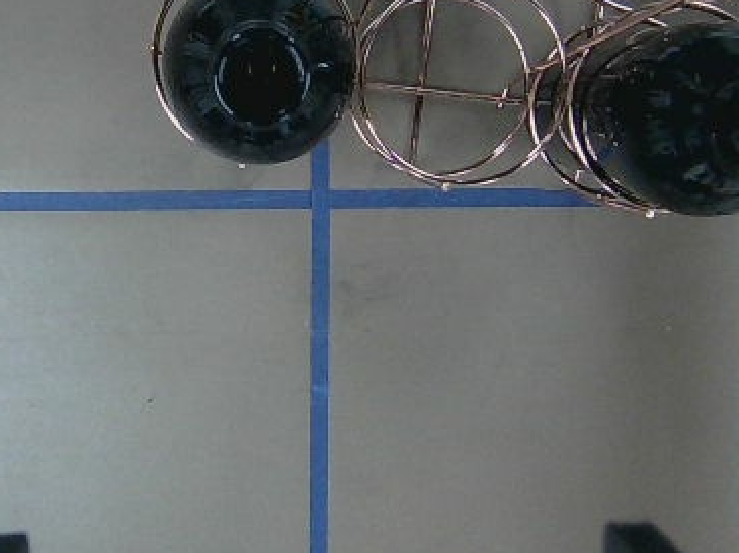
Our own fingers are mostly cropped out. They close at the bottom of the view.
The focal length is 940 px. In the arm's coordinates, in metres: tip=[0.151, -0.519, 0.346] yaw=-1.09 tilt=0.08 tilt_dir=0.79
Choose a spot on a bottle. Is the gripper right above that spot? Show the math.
Bottle: pixel (703, 116)
Spot straight below the gripper: (283, 302)
Error right in the image ≈ 0.141 m
Error up in the image ≈ 0.083 m
Image right, in the arm's axes = (cos(yaw), sin(yaw)) = (cos(-1.09), sin(-1.09)) = (0.462, -0.887)
Image up, in the arm's axes = (-sin(yaw), cos(yaw)) = (0.887, 0.462)
Move = error right × image right + error up × image up = 0.141 × (0.462, -0.887) + 0.083 × (0.887, 0.462) = (0.139, -0.087) m
New position = tip + move = (0.151, -0.519) + (0.139, -0.087) = (0.290, -0.606) m
Distance to move = √(0.139² + (-0.087)²) = 0.164 m
Lined up (within 0.02 m)? 0.164 ≥ 0.02, so no
